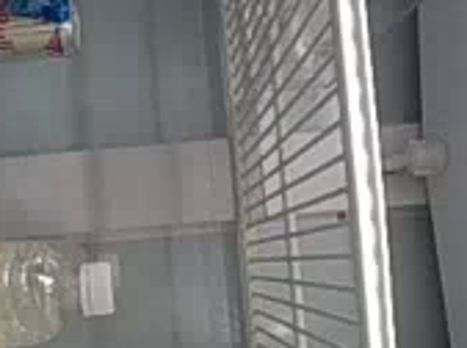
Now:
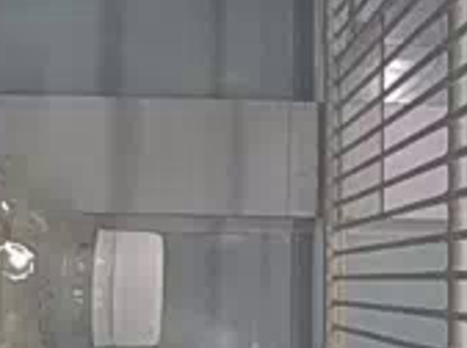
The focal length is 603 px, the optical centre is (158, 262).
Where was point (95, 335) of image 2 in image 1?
[83, 310]
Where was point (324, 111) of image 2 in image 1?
[233, 144]
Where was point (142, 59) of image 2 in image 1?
[103, 120]
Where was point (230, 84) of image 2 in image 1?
[167, 131]
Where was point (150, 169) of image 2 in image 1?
[117, 198]
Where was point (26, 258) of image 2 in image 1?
[51, 281]
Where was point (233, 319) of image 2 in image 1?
[186, 295]
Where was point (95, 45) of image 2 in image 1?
[69, 114]
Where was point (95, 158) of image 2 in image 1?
[77, 195]
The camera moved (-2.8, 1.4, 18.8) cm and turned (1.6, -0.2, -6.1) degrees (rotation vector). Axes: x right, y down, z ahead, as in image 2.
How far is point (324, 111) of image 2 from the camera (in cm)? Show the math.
Same point in image 1: (233, 144)
Lens distortion: small
With the camera's turn undone = (233, 144) rotated by (-1.6, 0.2, 6.1) degrees = (246, 170)
Disparity in x = 246 - 324 = -78 px
Pixels from centre = 246 - 158 = 88 px
Depth = (focal length * move right - pixels from centre * move ahead) / disparity = (603 * (-2.8) - 88 * 18.8) / (-78) = (-1688.4 - 1654.4) / (-78) = -3342.8 / (-78) = 42.9 cm
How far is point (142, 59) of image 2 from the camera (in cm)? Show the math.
Same point in image 1: (103, 120)
Lens distortion: small
With the camera's turn undone = (103, 120) rotated by (-1.6, 0.2, 6.1) degrees = (120, 133)
Disparity in y = 133 - 59 = 74 px
Pixels from centre = 133 - 262 = -129 px
Depth = (focal length * move down - pixels from centre * move ahead) / disparity = (603 * 1.4 - (-129) * 18.8) / 74 = (844.2 - (-2425.2)) / 74 = 3269.4 / 74 = 44.2 cm
